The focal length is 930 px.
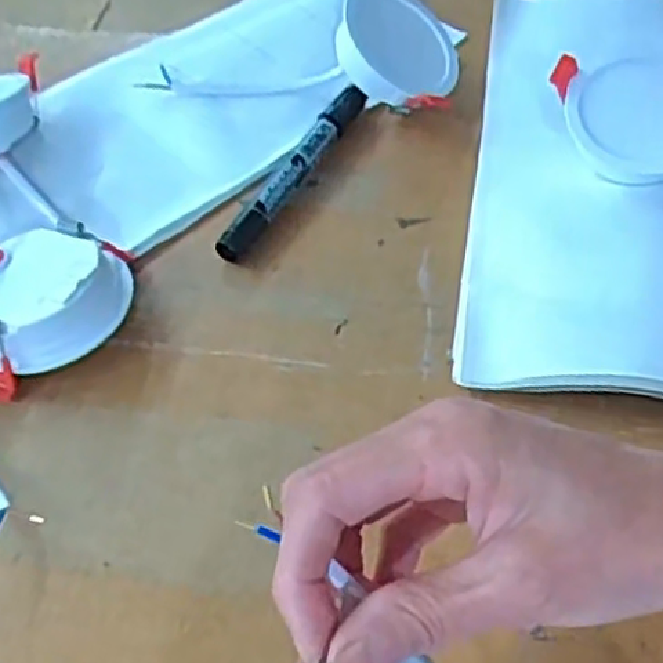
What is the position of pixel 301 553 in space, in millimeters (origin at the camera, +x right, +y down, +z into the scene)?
(-7, 55, 234)

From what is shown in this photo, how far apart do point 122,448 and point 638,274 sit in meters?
0.237

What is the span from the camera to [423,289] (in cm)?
43.6

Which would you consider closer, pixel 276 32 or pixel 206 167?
pixel 206 167

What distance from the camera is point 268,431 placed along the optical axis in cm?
38.2

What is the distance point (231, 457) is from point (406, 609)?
0.154 m

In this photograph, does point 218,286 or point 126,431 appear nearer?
point 126,431

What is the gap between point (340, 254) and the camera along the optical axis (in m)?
0.455

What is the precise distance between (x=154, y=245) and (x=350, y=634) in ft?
0.894

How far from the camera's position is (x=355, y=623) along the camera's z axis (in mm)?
234

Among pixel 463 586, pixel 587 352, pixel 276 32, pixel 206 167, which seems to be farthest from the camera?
pixel 276 32

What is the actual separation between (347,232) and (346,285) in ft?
0.120

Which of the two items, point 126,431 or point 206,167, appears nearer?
point 126,431

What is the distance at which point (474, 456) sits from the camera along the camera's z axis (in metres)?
0.235

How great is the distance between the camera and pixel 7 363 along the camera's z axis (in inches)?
15.84

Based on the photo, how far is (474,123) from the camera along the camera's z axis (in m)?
0.513

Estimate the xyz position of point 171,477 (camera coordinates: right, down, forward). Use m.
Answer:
(-0.062, 0.057, 0.375)

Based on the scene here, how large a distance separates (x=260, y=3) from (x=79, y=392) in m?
0.292

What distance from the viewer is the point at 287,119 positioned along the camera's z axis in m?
0.511

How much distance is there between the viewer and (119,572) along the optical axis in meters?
0.351

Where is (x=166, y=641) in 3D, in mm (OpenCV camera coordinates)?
(-57, 108, 332)

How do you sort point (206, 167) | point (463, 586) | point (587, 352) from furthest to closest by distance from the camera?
1. point (206, 167)
2. point (587, 352)
3. point (463, 586)

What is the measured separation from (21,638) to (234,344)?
0.145 meters
